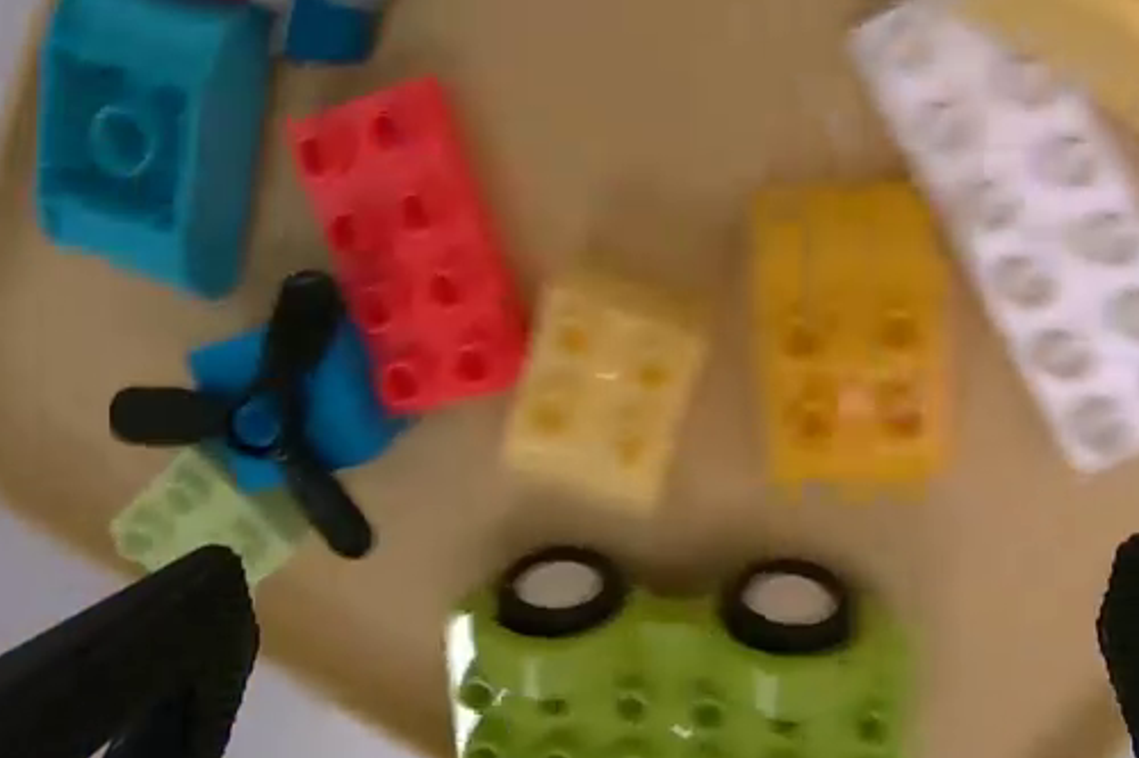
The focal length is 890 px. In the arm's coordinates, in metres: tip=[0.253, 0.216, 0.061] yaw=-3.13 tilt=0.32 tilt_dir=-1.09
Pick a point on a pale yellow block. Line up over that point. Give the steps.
Pale yellow block: at (607, 388)
Spot straight below the gripper: (744, 361)
Gap right in the image ≈ -0.024 m
Gap up in the image ≈ -0.001 m
Image right, in the arm's axes = (cos(yaw), sin(yaw)) = (cos(-3.13), sin(-3.13)) = (-1.000, -0.012)
Image up, in the arm's axes = (-sin(yaw), cos(yaw)) = (0.012, -1.000)
Move = gap right × image right + gap up × image up = -0.024 × (-1.000, -0.012) + (-0.001) × (0.012, -1.000) = (0.024, 0.001) m
New position = tip + move = (0.253, 0.216) + (0.024, 0.001) = (0.277, 0.217) m
Length of the move = √(0.024² + 0.001²) = 0.024 m
Already lined up (within 0.02 m)? 0.024 ≥ 0.02, so no
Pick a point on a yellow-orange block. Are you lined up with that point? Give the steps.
Yellow-orange block: at (853, 335)
Spot straight below the gripper: (744, 361)
Gap right in the image ≈ 0.021 m
Gap up in the image ≈ 0.011 m
Image right, in the arm's axes = (cos(yaw), sin(yaw)) = (cos(-3.13), sin(-3.13)) = (-1.000, -0.012)
Image up, in the arm's axes = (-sin(yaw), cos(yaw)) = (0.012, -1.000)
Move = gap right × image right + gap up × image up = 0.021 × (-1.000, -0.012) + 0.011 × (0.012, -1.000) = (-0.021, -0.011) m
New position = tip + move = (0.253, 0.216) + (-0.021, -0.011) = (0.232, 0.205) m
Length of the move = √((-0.021)² + (-0.011)²) = 0.024 m
Lined up (within 0.02 m)? 0.024 ≥ 0.02, so no
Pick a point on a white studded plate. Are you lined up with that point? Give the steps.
White studded plate: at (1046, 226)
Spot straight below the gripper: (744, 361)
Gap right in the image ≈ 0.055 m
Gap up in the image ≈ 0.029 m
Image right, in the arm's axes = (cos(yaw), sin(yaw)) = (cos(-3.13), sin(-3.13)) = (-1.000, -0.012)
Image up, in the arm's axes = (-sin(yaw), cos(yaw)) = (0.012, -1.000)
Move = gap right × image right + gap up × image up = 0.055 × (-1.000, -0.012) + 0.029 × (0.012, -1.000) = (-0.055, -0.030) m
New position = tip + move = (0.253, 0.216) + (-0.055, -0.030) = (0.198, 0.186) m
Length of the move = √((-0.055)² + (-0.030)²) = 0.063 m
Lined up (within 0.02 m)? 0.063 ≥ 0.02, so no
